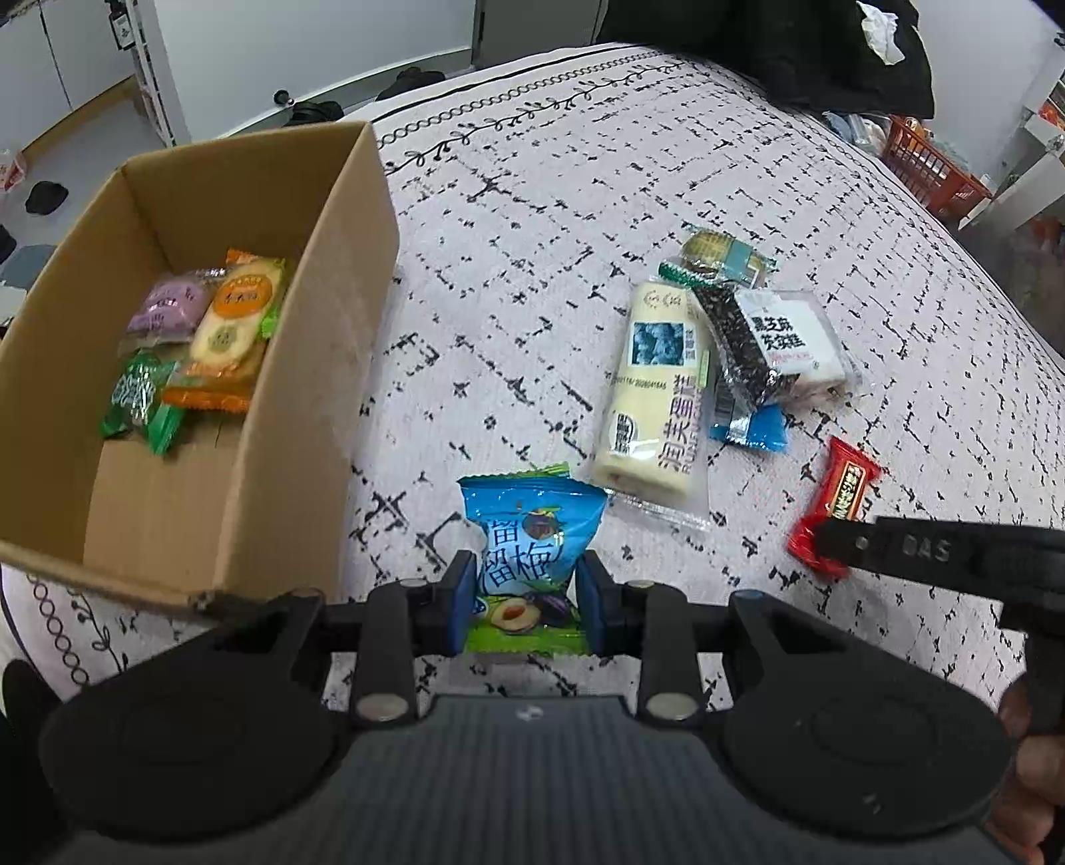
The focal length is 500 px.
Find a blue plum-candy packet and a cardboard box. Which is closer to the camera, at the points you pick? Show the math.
Blue plum-candy packet: at (538, 521), depth: about 14.7 cm
Cardboard box: at (241, 509), depth: about 10.5 cm
Compare the depths: 10.5 < 14.7
Closer: cardboard box
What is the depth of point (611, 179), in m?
0.31
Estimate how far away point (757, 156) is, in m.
0.36
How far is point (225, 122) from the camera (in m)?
0.89
